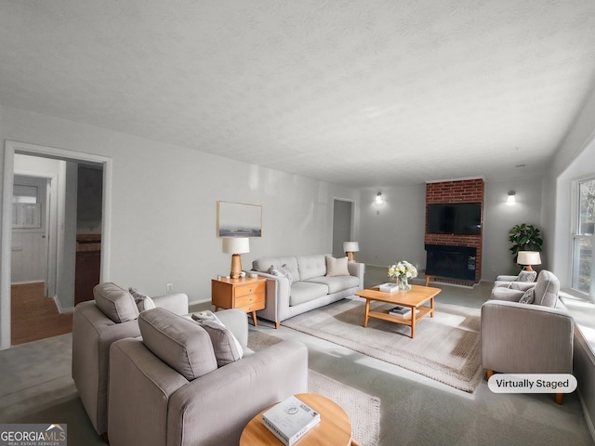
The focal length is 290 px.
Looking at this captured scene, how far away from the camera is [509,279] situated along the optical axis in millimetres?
4684

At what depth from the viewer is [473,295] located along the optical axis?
550 cm

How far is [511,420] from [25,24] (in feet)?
13.4

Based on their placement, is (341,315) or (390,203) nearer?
(341,315)

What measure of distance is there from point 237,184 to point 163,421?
4454 millimetres

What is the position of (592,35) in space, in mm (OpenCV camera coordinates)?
(1776, -1127, 1728)

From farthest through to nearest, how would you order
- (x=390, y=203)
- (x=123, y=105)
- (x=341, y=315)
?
1. (x=390, y=203)
2. (x=341, y=315)
3. (x=123, y=105)

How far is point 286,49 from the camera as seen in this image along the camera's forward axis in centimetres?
196

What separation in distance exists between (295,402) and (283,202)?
5.17 meters

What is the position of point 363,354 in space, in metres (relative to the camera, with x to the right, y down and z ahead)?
(0.67, 1.35, 2.95)

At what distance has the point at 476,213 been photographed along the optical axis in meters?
6.62

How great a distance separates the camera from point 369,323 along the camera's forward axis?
3838 mm

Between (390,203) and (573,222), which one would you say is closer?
(573,222)

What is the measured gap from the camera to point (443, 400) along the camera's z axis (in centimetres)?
219

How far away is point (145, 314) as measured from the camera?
1.62 m

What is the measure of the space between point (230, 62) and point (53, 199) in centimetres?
452

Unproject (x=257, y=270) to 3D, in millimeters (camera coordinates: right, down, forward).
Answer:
(-606, 718, 4305)

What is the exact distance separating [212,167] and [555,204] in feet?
18.4

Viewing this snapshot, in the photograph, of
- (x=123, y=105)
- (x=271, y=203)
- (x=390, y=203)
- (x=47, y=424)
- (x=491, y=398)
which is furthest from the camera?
(x=390, y=203)

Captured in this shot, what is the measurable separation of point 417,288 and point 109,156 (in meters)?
4.61

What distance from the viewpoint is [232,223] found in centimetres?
524

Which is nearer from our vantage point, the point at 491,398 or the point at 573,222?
the point at 491,398

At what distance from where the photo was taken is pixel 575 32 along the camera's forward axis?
5.58 ft
